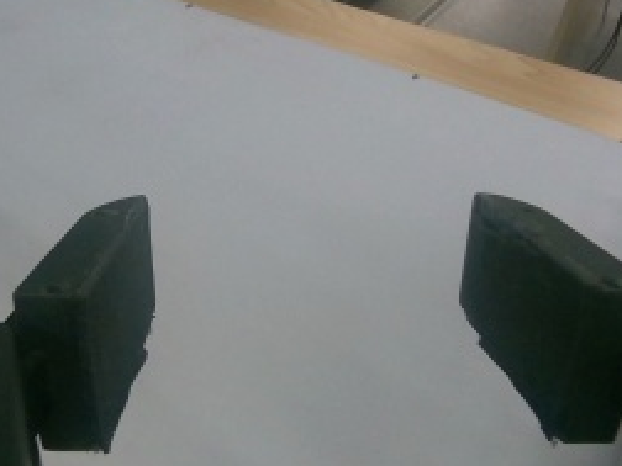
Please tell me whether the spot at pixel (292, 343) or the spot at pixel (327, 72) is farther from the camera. the spot at pixel (327, 72)
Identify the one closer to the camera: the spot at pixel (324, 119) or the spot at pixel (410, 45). the spot at pixel (324, 119)
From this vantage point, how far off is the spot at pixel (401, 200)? about 0.293 meters
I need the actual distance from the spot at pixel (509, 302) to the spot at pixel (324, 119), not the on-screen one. about 0.261 meters
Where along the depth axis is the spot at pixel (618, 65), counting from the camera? about 1.654 meters
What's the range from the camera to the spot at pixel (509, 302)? about 0.091 meters
